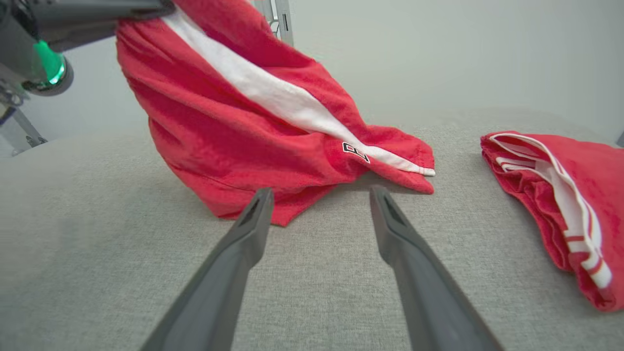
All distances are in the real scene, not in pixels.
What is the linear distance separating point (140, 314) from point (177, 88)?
166 millimetres

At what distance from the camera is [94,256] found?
0.690ft

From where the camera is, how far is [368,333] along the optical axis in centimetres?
14.8

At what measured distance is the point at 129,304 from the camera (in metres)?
0.175

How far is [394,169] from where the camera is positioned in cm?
22.9

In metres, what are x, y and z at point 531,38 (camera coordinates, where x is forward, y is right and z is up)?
(0.536, 0.517, 0.319)

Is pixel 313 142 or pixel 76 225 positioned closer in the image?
pixel 313 142

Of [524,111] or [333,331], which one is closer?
[333,331]

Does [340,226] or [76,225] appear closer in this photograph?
[340,226]

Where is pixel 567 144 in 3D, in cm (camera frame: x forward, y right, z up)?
(21.9, 24.5, 2.9)

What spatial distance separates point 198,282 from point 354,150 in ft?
0.578

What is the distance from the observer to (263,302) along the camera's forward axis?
0.549ft

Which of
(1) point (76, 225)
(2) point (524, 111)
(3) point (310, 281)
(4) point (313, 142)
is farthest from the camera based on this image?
(2) point (524, 111)

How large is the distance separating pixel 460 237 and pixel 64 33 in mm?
308

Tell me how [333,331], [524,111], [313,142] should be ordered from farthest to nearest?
[524,111] > [313,142] > [333,331]

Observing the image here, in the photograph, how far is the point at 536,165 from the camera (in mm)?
207

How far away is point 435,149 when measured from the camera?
0.290m

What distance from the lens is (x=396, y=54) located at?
59.5 centimetres

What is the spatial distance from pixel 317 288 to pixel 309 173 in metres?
0.090

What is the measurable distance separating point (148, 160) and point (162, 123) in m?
0.195

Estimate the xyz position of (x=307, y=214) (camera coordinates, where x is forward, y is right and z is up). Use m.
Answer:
(0.223, -0.003, -0.037)

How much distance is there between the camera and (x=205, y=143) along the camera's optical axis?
0.191 m

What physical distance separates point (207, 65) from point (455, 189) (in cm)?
24.2
